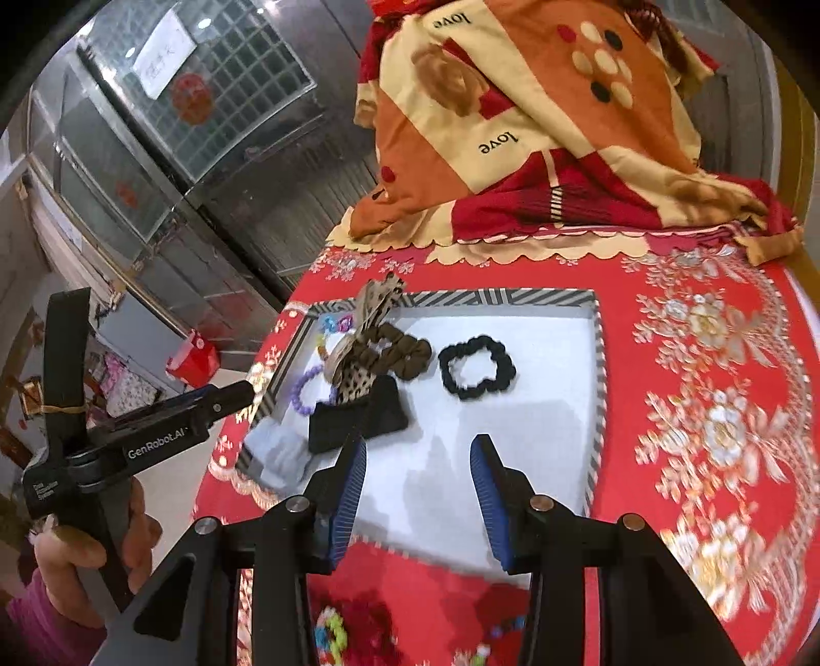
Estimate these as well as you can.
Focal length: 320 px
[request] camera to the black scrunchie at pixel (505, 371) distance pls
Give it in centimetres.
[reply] 25.6 centimetres
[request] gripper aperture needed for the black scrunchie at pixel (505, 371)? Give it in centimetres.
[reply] 6.2 centimetres
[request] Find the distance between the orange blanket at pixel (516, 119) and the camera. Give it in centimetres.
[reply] 32.7 centimetres
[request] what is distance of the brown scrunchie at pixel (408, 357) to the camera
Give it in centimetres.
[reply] 29.7 centimetres
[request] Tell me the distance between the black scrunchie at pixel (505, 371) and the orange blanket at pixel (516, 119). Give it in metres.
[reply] 0.363 metres
